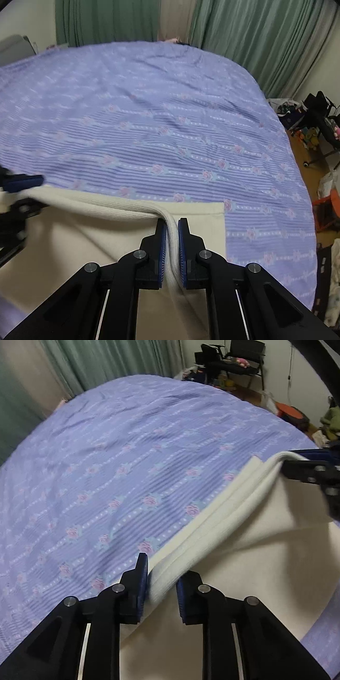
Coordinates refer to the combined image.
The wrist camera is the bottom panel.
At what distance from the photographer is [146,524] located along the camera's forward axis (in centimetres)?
22.4

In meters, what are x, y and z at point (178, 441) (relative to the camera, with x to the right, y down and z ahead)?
(0.017, -0.138, 0.304)

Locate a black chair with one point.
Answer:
(245, 358)

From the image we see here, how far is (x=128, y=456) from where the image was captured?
0.297 m

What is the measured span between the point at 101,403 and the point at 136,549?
626 millimetres

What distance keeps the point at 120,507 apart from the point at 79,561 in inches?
4.17

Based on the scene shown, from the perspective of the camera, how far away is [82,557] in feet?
0.680

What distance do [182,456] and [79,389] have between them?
1.751 meters

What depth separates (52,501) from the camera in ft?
0.885

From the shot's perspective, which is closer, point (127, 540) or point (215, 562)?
point (215, 562)

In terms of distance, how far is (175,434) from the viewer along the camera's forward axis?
317 mm

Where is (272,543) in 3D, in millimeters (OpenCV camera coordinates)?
(135, 41, 176)

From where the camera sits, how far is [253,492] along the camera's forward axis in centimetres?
12.1

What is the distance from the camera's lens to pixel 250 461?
260 mm

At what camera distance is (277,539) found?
174 mm

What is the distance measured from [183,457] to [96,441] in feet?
0.739

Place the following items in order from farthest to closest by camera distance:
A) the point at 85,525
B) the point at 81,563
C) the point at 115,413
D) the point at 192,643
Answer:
the point at 115,413 > the point at 85,525 > the point at 81,563 > the point at 192,643

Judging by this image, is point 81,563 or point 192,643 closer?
point 192,643
